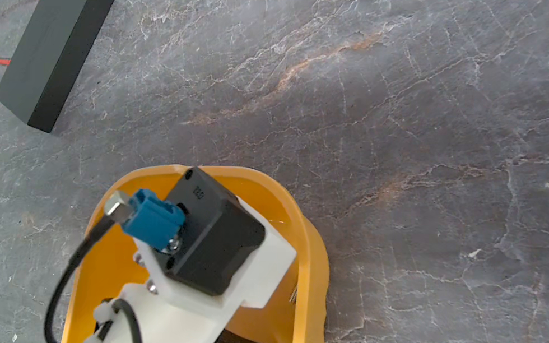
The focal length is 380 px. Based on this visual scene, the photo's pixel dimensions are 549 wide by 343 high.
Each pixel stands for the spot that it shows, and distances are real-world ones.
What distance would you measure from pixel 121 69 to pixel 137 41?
3.1 centimetres

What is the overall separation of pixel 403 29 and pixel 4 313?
44.7cm

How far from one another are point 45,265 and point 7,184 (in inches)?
5.33

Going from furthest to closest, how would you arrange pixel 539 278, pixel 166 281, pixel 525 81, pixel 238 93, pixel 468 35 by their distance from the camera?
pixel 238 93, pixel 468 35, pixel 525 81, pixel 539 278, pixel 166 281

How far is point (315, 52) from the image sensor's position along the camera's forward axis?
288mm

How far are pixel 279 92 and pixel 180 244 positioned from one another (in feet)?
0.584

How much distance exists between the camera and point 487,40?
23.3 centimetres

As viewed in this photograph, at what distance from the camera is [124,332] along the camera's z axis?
0.165 meters

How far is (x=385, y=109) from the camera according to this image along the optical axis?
0.821 feet

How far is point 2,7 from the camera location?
0.575 m

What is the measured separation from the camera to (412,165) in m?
0.233

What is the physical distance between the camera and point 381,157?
9.57 inches

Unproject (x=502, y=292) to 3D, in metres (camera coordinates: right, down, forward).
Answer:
(0.118, 0.059, 0.194)

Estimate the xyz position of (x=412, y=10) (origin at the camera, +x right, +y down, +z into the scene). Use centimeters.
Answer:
(9.2, -10.0, 26.1)

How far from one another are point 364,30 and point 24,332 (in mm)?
400

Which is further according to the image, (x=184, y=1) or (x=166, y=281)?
(x=184, y=1)

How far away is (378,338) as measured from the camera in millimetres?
214

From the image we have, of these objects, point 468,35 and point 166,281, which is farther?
point 468,35

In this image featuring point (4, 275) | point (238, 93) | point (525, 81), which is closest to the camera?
point (525, 81)

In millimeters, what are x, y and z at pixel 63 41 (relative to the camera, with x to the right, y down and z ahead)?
(-228, -129, 410)

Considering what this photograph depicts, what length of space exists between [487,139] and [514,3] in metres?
0.080

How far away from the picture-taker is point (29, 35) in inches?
17.70

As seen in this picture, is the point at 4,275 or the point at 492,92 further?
the point at 4,275
